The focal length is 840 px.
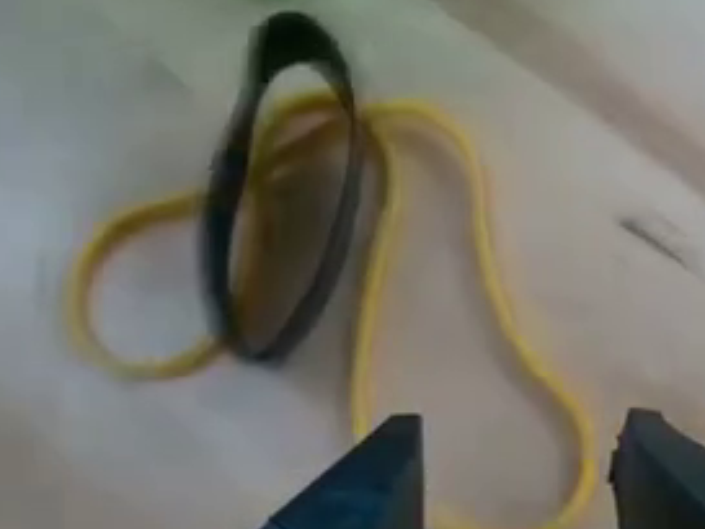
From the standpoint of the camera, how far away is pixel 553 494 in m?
0.125

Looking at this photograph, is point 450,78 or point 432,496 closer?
point 432,496

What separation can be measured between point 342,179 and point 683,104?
6.1 centimetres

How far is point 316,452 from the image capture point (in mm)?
135

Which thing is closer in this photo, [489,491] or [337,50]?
[489,491]

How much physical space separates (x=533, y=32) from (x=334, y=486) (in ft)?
0.339

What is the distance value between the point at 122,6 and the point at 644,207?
4.28 inches

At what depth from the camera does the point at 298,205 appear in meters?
0.150

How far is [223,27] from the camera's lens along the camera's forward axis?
0.549ft

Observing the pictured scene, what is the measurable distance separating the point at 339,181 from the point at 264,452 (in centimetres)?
4.8

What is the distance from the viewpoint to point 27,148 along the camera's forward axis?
16.6 cm

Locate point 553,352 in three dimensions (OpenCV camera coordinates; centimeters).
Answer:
(3.3, 1.4, 13.3)

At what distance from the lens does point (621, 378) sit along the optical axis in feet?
0.423

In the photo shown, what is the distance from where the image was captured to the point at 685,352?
5.05 inches

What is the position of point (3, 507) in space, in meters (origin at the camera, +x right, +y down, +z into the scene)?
(-0.056, 0.040, 0.142)

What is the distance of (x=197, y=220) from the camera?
0.504 feet

